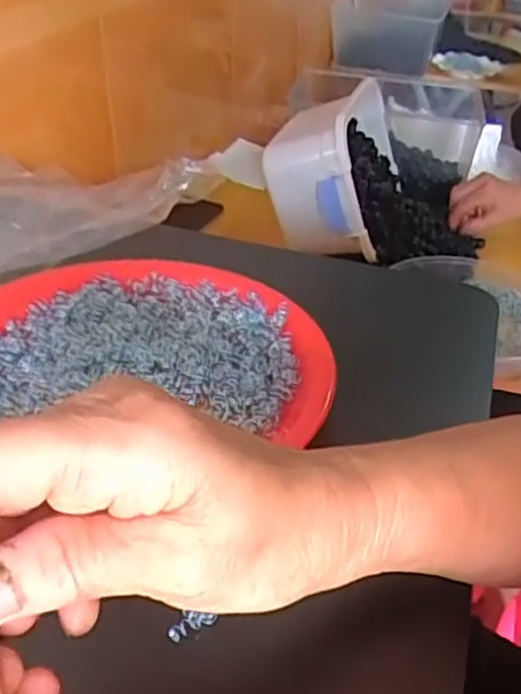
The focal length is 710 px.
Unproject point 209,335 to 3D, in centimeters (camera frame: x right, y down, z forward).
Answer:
(-3.2, -0.7, 45.9)

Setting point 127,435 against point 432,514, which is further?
point 432,514

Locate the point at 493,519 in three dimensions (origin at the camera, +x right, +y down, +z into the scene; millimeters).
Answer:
(90, 66, 264)

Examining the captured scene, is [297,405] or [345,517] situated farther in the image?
[297,405]

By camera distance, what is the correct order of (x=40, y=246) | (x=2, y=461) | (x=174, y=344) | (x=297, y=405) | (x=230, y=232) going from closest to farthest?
(x=2, y=461)
(x=297, y=405)
(x=174, y=344)
(x=40, y=246)
(x=230, y=232)

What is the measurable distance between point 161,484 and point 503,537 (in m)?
0.152

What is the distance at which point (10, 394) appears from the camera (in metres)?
0.408

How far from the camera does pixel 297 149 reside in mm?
897

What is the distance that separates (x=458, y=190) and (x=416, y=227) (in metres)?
0.078

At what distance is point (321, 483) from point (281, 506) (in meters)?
0.024

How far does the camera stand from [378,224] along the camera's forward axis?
0.954 metres

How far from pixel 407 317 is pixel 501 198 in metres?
0.608

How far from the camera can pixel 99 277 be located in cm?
49.5

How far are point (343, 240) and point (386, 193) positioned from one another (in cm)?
15.7

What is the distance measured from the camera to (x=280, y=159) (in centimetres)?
91.4

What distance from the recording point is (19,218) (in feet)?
1.979

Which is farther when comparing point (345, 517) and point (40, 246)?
point (40, 246)

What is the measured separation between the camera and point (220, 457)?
7.50 inches

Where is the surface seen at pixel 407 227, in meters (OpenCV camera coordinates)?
(0.208, -0.168, 1.002)

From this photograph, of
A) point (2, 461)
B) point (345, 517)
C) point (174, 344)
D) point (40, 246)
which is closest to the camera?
point (2, 461)

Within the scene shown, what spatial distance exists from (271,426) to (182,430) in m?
0.207

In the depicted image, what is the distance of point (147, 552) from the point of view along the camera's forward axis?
186 mm

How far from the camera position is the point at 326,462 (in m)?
0.236
